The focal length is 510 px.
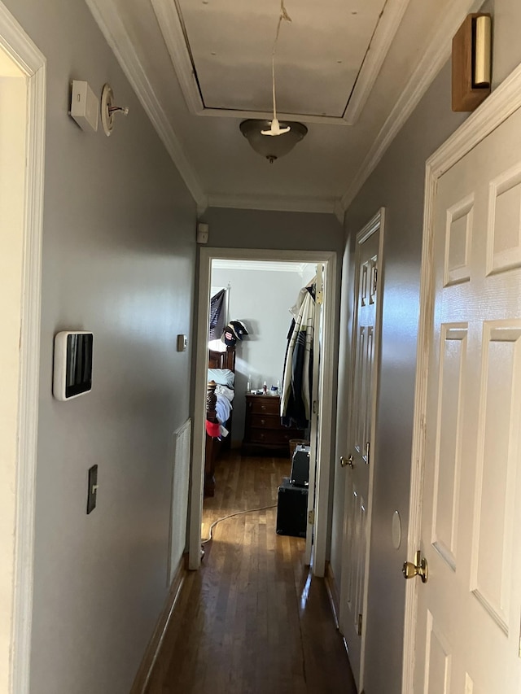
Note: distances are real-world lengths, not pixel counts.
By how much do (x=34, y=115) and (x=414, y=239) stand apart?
45.0 inches

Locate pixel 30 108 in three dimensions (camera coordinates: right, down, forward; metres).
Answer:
(-0.43, -0.45, 0.96)

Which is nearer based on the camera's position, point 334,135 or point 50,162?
point 50,162

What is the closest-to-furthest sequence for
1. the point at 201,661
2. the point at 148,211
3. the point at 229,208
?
the point at 148,211 < the point at 201,661 < the point at 229,208

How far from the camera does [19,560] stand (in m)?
0.99

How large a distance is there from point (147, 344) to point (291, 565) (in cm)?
212

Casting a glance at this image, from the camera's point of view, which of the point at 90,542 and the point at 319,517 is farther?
the point at 319,517

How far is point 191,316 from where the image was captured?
3125mm

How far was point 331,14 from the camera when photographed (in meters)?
1.34

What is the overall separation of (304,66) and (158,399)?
55.5 inches

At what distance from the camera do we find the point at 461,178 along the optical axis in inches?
49.2

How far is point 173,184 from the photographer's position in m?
2.42

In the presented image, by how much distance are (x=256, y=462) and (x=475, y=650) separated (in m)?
5.00

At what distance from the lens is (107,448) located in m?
1.54

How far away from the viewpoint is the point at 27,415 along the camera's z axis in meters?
0.99

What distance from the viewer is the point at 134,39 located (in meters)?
1.50

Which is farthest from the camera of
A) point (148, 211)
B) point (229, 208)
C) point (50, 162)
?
point (229, 208)

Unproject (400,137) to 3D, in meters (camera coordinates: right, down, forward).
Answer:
(0.51, -0.77, 1.88)

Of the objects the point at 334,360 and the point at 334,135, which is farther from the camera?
the point at 334,360

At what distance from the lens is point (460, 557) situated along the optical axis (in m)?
1.16

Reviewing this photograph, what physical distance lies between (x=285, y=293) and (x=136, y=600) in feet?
16.4

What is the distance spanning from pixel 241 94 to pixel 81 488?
140 centimetres

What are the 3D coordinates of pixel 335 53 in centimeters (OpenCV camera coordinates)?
(22, -87, 153)
